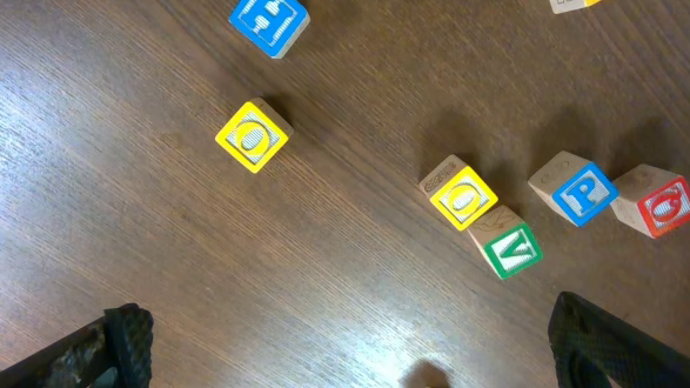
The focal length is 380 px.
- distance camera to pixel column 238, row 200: 25.5 centimeters.
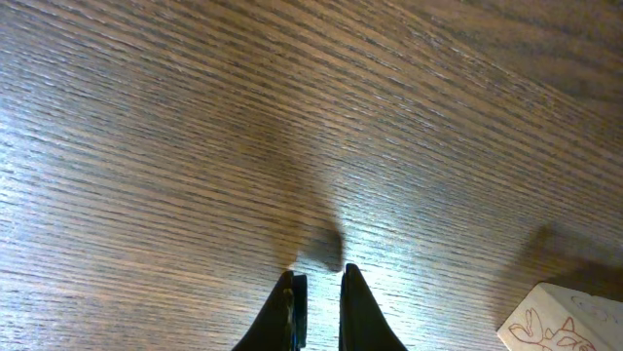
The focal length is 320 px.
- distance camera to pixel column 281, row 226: 9.2 centimeters.
